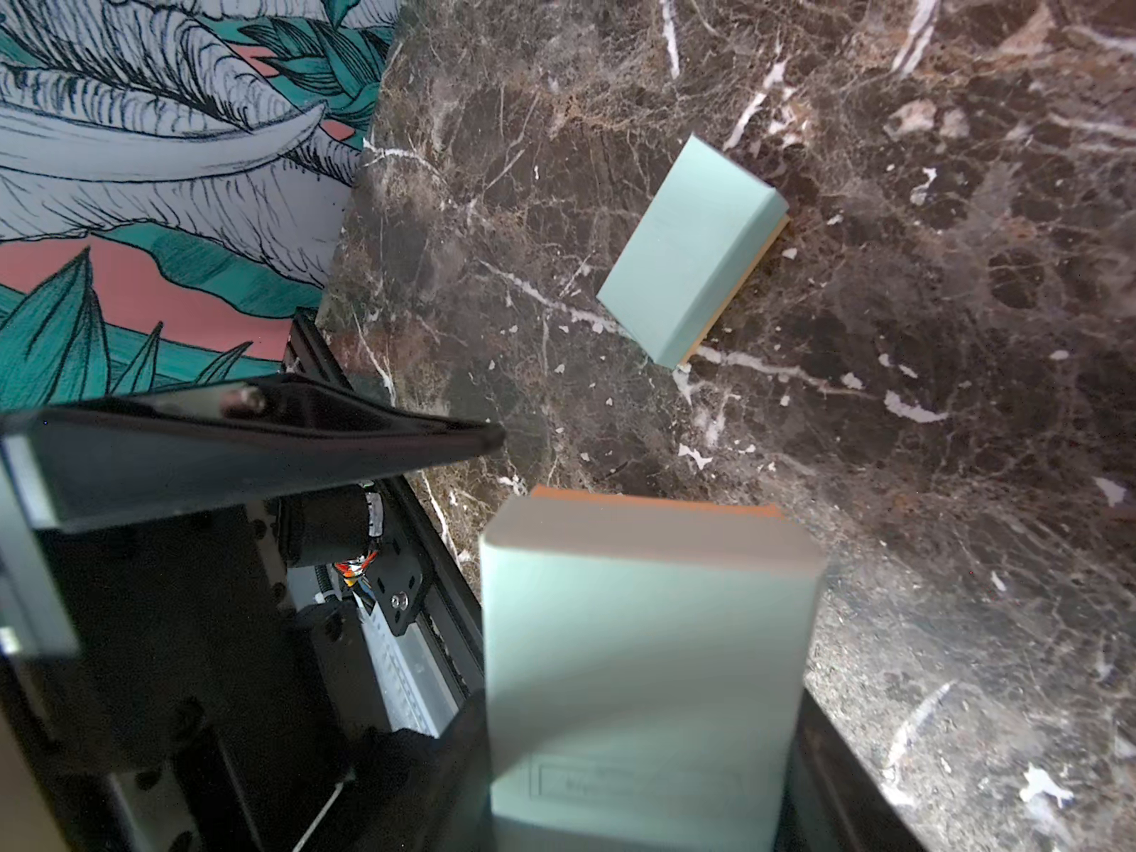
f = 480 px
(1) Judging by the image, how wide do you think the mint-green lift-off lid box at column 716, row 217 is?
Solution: Around 0.055 meters, I'd say.
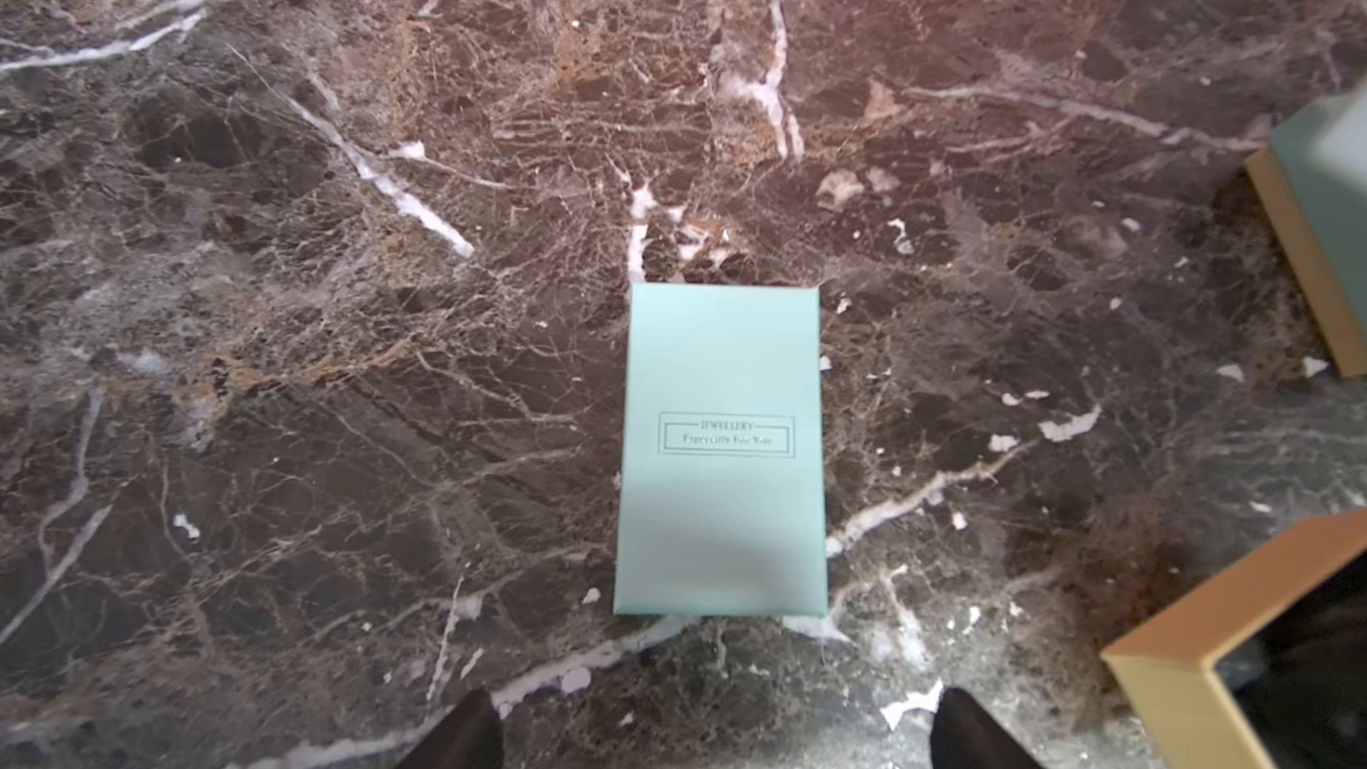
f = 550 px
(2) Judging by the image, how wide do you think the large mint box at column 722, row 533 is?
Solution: Around 0.050 meters, I'd say.
